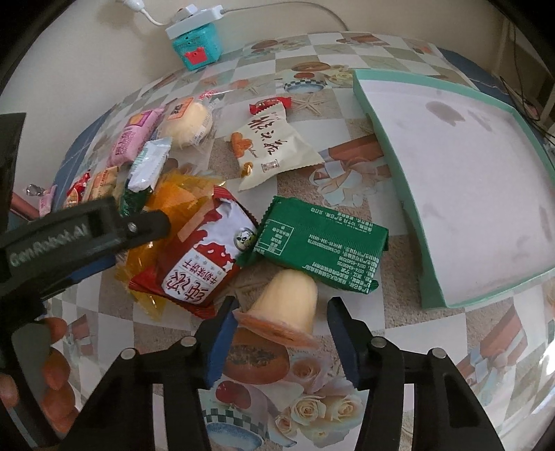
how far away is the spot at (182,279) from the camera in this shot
Approximately 11.2 centimeters.
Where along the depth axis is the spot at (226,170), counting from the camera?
17.6 centimeters or so.
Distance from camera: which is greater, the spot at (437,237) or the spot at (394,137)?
The spot at (394,137), by depth.
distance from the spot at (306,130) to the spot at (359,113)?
That's roughly 6.0 centimeters.
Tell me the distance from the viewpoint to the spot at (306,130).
The depth is 17.5 centimeters.
